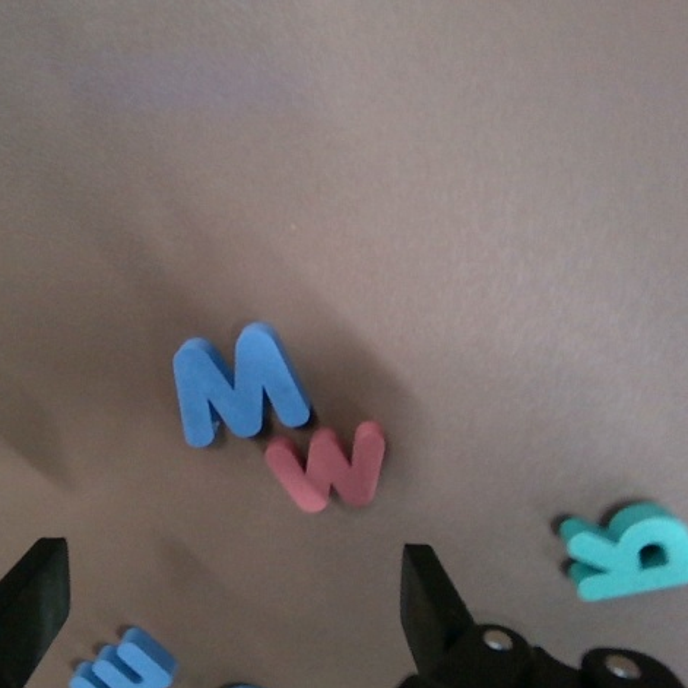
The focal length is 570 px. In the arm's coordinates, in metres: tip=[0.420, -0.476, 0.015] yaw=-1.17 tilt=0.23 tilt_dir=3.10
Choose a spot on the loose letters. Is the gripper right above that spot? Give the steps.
Loose letters: pixel (238, 384)
Where the gripper would land: (247, 524)
Offset right in the image ~ 0.000 m
Offset up in the image ~ 0.051 m
Image right, in the arm's axes = (cos(yaw), sin(yaw)) = (cos(-1.17), sin(-1.17)) = (0.390, -0.921)
Image up, in the arm's axes = (-sin(yaw), cos(yaw)) = (0.921, 0.390)
Move = offset right * image right + offset up * image up = 0.000 * (0.390, -0.921) + 0.051 * (0.921, 0.390) = (0.047, 0.020) m
New position = tip + move = (0.420, -0.476) + (0.047, 0.020) = (0.467, -0.456) m
Length of the move = sqrt(0.047**2 + 0.020**2) = 0.051 m
Lined up (within 0.02 m)? 0.051 >= 0.02, so no
